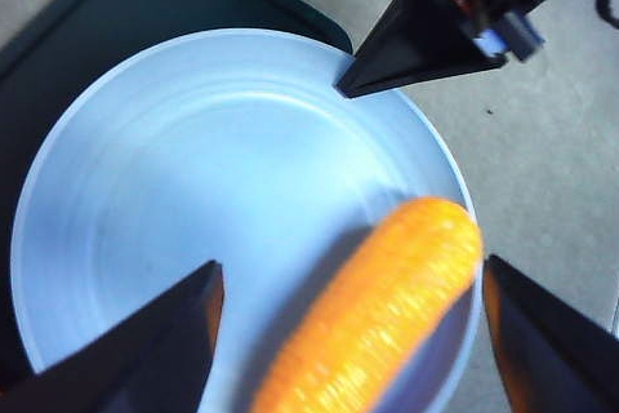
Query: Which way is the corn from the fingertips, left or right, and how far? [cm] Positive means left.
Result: -0.3
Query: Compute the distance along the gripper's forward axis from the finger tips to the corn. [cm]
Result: 9.3
